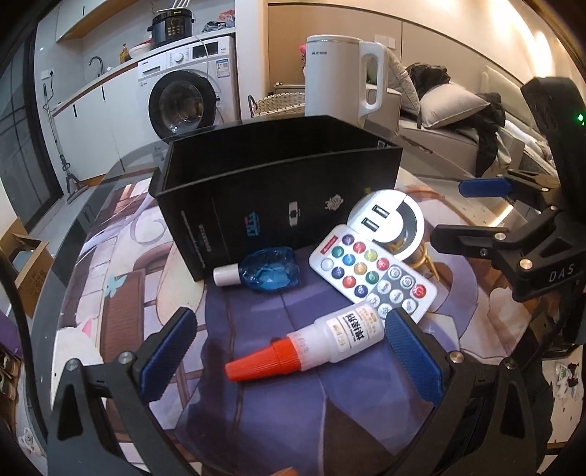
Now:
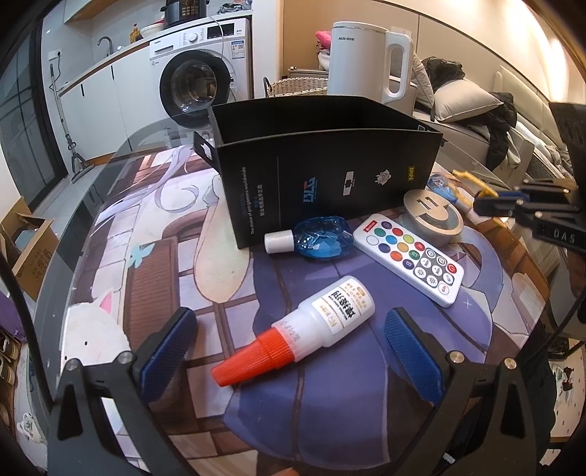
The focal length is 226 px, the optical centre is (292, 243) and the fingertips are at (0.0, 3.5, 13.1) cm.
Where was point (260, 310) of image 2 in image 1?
[207, 340]
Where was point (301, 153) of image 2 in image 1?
[236, 191]
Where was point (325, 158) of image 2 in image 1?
[263, 193]
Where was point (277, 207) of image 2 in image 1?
[222, 242]
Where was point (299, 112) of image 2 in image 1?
[251, 143]
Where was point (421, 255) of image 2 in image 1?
[380, 277]
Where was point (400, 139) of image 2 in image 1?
[350, 161]
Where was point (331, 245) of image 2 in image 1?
[275, 278]
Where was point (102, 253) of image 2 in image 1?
[84, 283]
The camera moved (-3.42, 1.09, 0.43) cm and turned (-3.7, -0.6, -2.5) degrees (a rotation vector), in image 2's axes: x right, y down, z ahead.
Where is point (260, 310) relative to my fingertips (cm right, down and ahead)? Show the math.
In image 1: (207, 340)
Lens distortion: too large to triangulate
Estimated depth ≈ 12.2 cm
Right of the camera ≈ -1.8 cm
Down from the camera ≈ 3.8 cm
Offset = (right, down, depth) - fingertips = (-1.8, 3.8, 12.2) - (0.0, 3.5, 13.1) = (-1.8, 0.3, -0.9) cm
Would the fingertips close on that exact spot? yes
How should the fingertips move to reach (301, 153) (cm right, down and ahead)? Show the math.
In image 1: (236, 191)
Lens distortion: small
Corrected for the turn = (236, 191) rotated by (3.7, 0.6, 2.5) degrees = (240, 173)
Disparity in x = 240 - 301 = -61 px
Pixels from centre = 240 - 292 = -52 px
Depth = (focal length * move right - pixels from centre * move ahead) / disparity = (226 * (-3.42) - (-52) * 0.43) / (-61) = (-772.92 - (-22.36)) / (-61) = -750.56 / (-61) = 12.3 cm
Right of the camera ≈ 0.6 cm
Down from the camera ≈ -5.2 cm
Offset = (right, down, depth) - fingertips = (0.6, -5.2, 12.3) - (0.0, 3.5, 13.1) = (0.6, -8.7, -0.8) cm
Would the fingertips close on that exact spot? no
